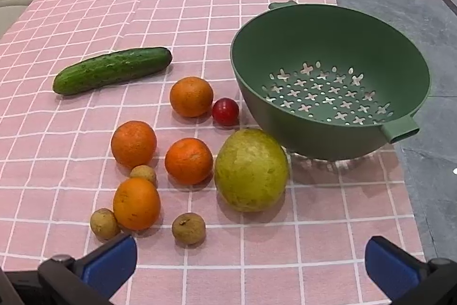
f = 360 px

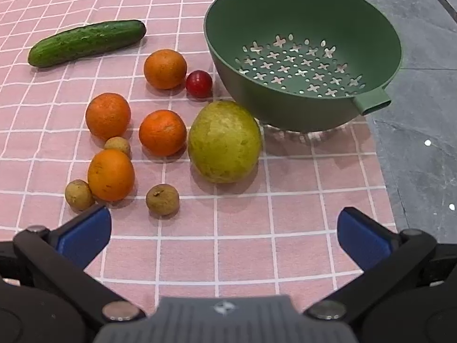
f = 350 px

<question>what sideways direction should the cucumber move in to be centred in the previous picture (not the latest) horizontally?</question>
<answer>right</answer>
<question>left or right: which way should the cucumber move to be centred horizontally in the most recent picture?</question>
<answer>right</answer>
